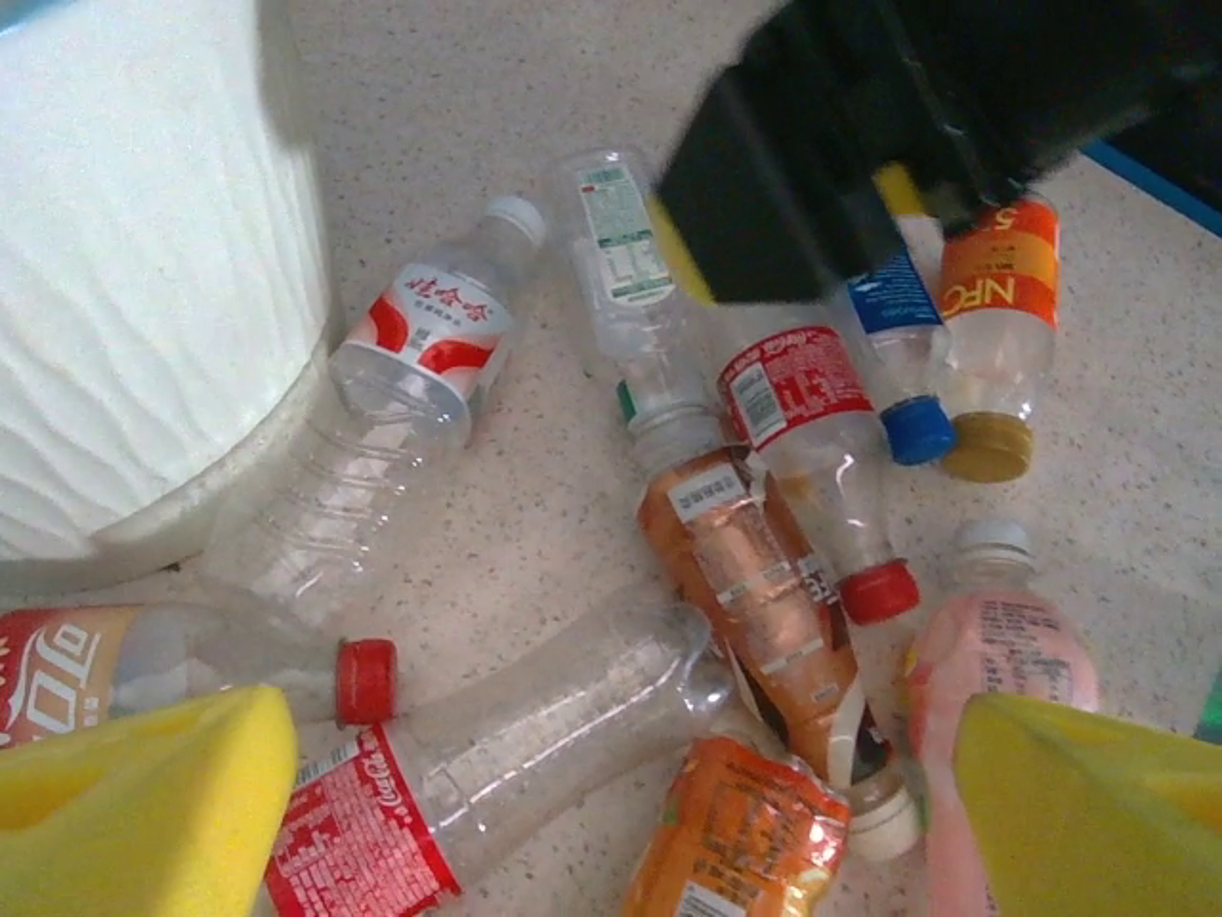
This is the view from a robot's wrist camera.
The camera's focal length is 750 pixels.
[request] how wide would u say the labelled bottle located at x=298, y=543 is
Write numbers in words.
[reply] Six centimetres.
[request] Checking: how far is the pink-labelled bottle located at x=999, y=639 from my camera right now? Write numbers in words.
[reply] Twenty-eight centimetres.
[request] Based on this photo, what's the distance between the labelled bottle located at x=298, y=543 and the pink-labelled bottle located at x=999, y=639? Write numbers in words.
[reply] Twenty-seven centimetres.
